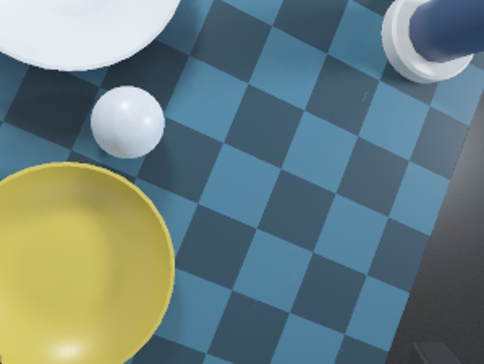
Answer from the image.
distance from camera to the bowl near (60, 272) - 40 centimetres
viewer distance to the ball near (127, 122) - 36 centimetres
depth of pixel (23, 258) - 39 centimetres
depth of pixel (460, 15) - 39 centimetres
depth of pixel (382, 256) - 48 centimetres
